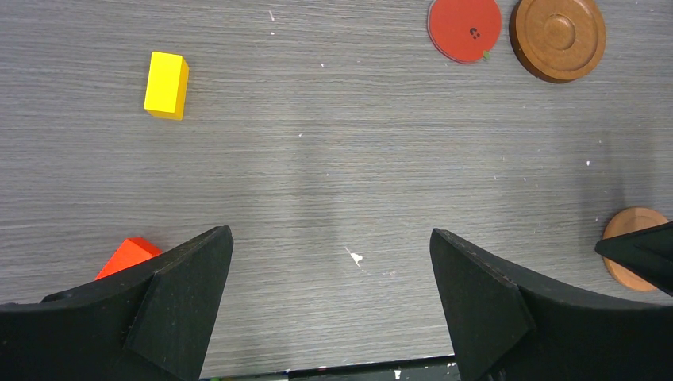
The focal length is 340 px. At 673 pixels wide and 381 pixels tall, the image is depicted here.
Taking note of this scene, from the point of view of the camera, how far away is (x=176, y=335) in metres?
0.097

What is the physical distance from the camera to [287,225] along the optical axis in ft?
1.045

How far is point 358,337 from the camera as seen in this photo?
32.2 cm

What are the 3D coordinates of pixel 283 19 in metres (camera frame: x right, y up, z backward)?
(-0.051, 0.167, -0.331)

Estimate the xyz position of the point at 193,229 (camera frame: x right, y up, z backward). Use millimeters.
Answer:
(-128, -34, -306)

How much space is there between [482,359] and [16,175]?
371mm

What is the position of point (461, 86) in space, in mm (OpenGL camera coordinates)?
(130, 109, -355)

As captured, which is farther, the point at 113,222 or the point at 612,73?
the point at 612,73

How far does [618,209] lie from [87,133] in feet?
1.774

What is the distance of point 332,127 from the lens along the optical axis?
1.086ft

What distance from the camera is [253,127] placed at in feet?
1.049

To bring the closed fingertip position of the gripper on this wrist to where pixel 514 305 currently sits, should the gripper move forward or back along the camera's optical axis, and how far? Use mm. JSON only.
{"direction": "back", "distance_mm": 70}

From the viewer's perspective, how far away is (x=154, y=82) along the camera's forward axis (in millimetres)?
285

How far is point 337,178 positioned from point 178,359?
0.797 feet

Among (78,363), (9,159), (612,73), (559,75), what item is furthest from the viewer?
(612,73)

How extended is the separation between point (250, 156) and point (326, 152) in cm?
7.1

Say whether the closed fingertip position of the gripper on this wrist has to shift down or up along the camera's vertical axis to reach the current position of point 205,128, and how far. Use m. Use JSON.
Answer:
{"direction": "up", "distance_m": 0.075}

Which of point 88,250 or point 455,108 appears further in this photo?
point 455,108

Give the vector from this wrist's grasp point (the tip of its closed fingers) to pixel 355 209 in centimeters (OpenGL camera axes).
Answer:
(2.2, 0.1, -18.0)

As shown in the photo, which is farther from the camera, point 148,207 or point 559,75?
point 559,75

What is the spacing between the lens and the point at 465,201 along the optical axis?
34.7 cm

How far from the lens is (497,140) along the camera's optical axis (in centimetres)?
35.7

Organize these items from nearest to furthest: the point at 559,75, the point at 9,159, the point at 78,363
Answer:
the point at 78,363
the point at 9,159
the point at 559,75

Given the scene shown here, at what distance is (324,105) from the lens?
1.087 ft

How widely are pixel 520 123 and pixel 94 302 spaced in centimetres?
39.5

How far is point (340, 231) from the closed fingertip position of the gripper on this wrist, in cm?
17.8

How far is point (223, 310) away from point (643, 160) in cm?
47.7
